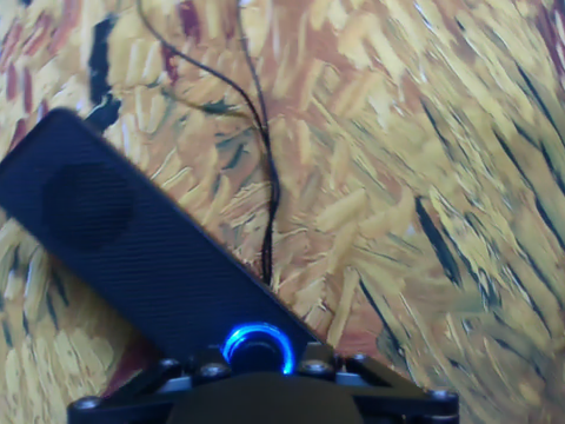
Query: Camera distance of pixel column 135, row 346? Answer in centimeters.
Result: 31.5 cm
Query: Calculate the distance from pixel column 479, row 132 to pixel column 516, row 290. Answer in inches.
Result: 4.2 in
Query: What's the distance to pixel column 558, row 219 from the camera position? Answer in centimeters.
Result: 35.9 cm
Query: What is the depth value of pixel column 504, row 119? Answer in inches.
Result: 13.9 in
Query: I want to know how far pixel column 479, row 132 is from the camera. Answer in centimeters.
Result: 35.1 cm
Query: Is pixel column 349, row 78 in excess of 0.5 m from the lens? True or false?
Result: False
